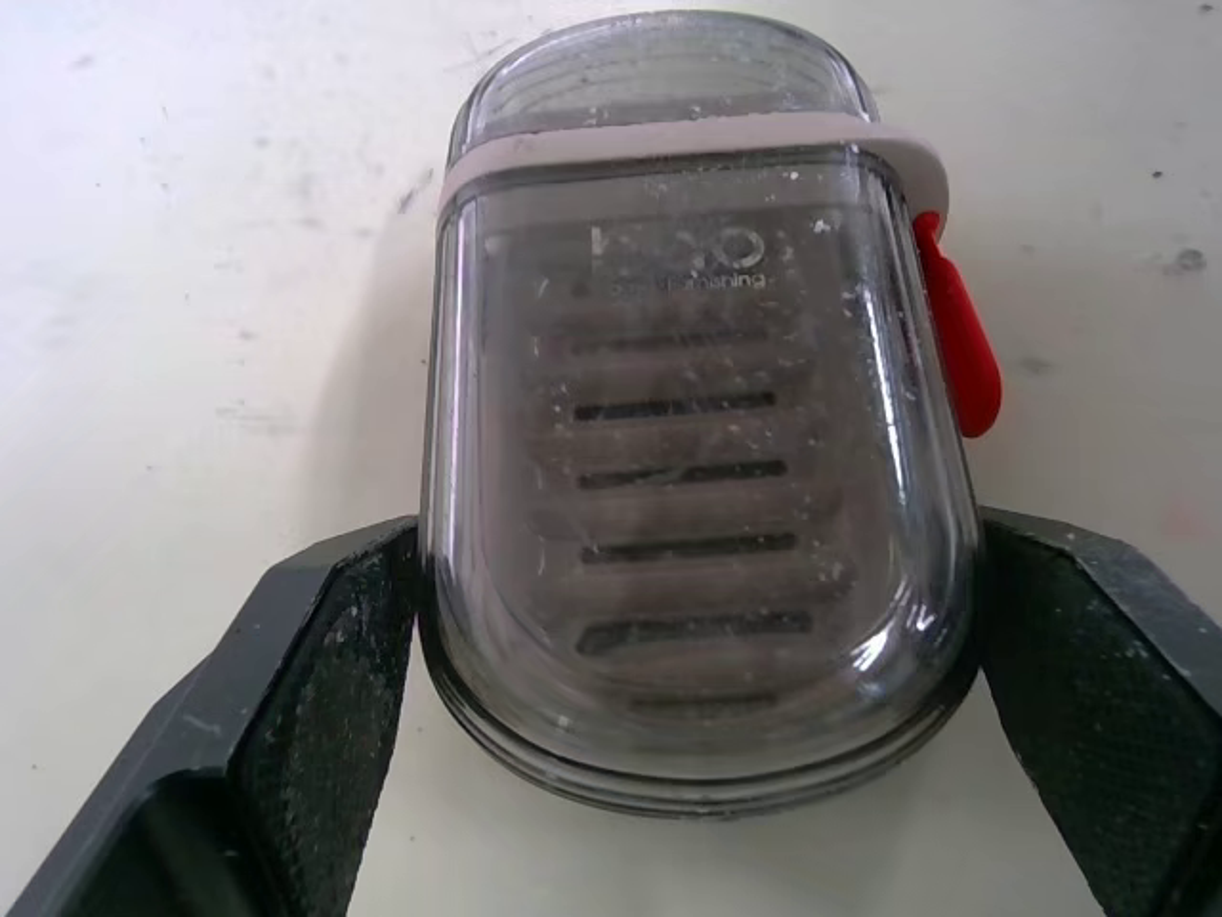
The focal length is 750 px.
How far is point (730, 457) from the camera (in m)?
0.09
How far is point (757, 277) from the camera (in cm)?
9.2
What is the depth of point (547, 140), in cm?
10.3
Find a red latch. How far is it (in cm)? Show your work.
Pixel: (957, 350)
Endpoints: (931, 214), (988, 430)
Apparent size = √((988 − 931)² + (430 − 214)²) = 223 px
Physical size ≈ 3.2 cm
Distance = focal length × physical size ÷ apparent size = 750 × 3.2 ÷ 223 = 10.8 cm
